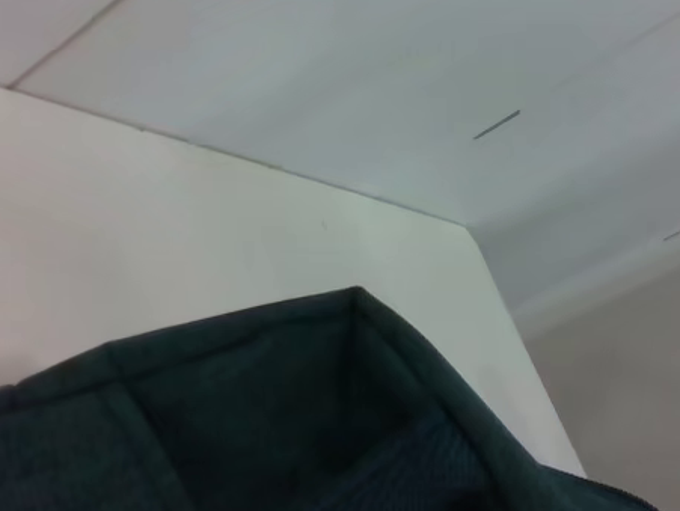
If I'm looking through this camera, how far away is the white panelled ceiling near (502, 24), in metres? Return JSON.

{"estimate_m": 0.564}

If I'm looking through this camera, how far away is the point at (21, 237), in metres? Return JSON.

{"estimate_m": 0.425}

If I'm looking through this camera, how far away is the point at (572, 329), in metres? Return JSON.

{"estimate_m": 1.569}

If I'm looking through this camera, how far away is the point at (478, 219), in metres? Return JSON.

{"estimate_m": 0.938}

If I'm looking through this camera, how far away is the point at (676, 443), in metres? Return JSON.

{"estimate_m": 1.490}

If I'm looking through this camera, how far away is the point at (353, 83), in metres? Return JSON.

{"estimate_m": 0.575}

